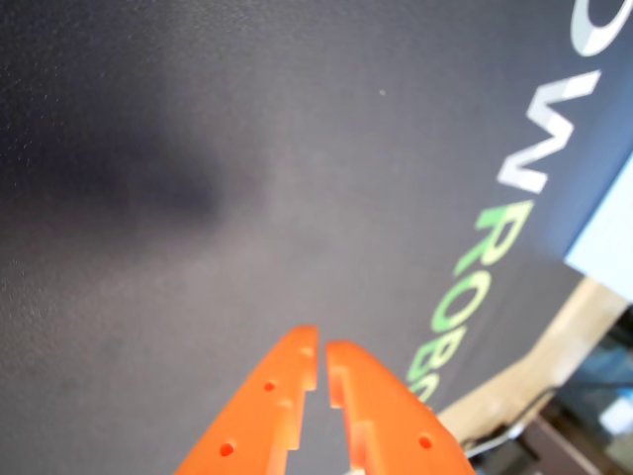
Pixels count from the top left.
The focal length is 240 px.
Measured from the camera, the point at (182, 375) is 6 inches away.
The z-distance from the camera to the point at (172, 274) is 5 inches.
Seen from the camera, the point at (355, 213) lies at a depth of 7 inches.
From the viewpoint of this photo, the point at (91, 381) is 5 inches away.
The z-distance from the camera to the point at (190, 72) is 4 inches.
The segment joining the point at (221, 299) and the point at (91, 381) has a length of 3 inches.
